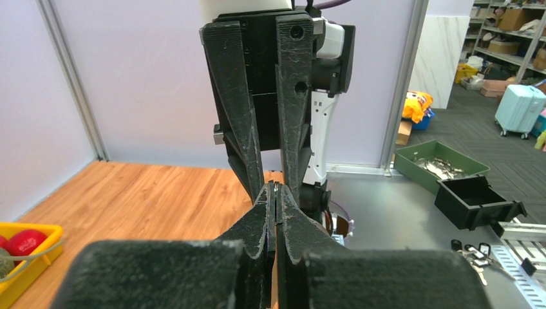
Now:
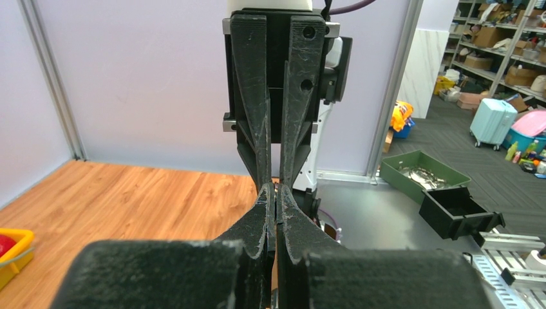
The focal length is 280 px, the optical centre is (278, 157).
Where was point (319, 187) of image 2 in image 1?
[331, 180]
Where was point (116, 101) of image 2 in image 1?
[133, 103]
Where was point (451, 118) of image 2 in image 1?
[475, 107]
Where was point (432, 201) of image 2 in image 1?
[447, 191]
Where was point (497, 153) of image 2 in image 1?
[525, 142]
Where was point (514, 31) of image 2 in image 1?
[542, 11]
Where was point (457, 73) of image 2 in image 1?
[480, 59]
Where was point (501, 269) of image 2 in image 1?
[522, 259]
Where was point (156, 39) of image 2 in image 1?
[168, 41]
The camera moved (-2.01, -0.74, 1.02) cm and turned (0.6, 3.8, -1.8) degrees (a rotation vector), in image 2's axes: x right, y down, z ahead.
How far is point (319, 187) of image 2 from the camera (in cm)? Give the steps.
In image 1: (331, 180)
Lens distortion: small
Without the rotation = (331, 180) rotated by (-0.6, -3.8, 1.8) degrees = (311, 184)
Disparity in x = 311 - 319 = -8 px, too small to triangulate
Depth by eye ≈ 87.6 cm
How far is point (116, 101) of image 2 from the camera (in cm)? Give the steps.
In image 1: (133, 103)
Lens distortion: small
Without the rotation = (133, 103) rotated by (-0.6, -3.8, 1.8) degrees = (111, 99)
Disparity in x = 111 - 116 = -5 px, too small to triangulate
Depth by eye ≈ 88.5 cm
